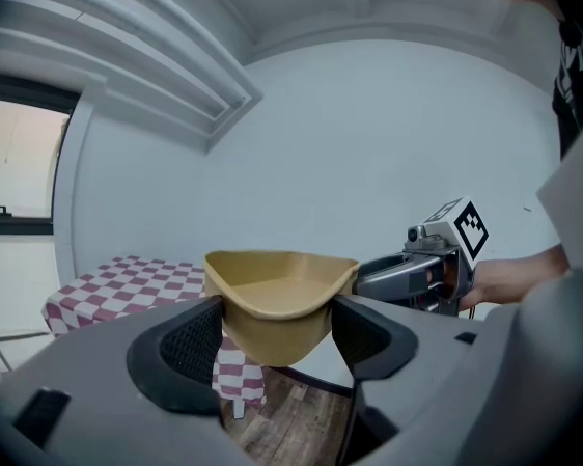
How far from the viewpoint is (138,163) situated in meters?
0.683

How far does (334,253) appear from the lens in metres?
0.800

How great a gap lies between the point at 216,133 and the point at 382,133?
1260mm

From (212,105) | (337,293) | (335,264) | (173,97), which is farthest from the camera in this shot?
(212,105)

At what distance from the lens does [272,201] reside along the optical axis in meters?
0.924

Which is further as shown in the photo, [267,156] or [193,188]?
[193,188]

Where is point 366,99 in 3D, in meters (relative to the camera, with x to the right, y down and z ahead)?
(0.438, -0.733, 0.658)

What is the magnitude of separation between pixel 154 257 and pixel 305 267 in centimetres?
127.6

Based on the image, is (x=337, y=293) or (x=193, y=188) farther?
(x=193, y=188)

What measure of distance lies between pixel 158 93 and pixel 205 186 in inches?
32.25

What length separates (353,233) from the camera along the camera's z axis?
0.759 meters

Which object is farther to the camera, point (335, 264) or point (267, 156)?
point (267, 156)

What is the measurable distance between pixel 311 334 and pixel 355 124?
951mm

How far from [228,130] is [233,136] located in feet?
0.349

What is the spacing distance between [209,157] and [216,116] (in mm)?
412

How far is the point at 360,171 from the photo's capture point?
721 mm

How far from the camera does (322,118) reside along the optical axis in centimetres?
76.9

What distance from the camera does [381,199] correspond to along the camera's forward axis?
27.38 inches

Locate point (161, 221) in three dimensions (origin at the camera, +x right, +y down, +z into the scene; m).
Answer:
(-0.958, -0.070, 0.935)

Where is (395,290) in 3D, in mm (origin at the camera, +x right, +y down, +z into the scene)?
(106, 59, 143)

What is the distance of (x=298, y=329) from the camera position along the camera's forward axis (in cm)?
7.7

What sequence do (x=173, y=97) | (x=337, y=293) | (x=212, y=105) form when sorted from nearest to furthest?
(x=337, y=293) → (x=173, y=97) → (x=212, y=105)

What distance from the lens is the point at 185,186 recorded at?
1062mm
